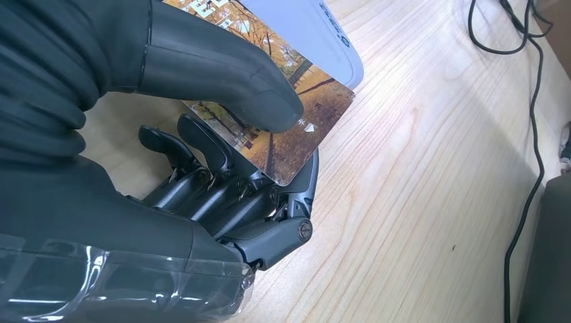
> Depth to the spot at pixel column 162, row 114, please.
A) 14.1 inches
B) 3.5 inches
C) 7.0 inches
C)
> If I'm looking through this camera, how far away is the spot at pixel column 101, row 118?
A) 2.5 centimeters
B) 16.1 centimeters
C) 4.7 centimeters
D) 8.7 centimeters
B)
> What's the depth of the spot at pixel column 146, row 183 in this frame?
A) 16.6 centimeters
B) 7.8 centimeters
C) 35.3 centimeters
A)
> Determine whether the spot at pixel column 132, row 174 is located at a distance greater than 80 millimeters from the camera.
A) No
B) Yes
B)
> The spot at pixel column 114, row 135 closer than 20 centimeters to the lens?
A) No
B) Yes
B)
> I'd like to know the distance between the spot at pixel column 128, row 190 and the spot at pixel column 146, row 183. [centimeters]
1.0 centimeters.
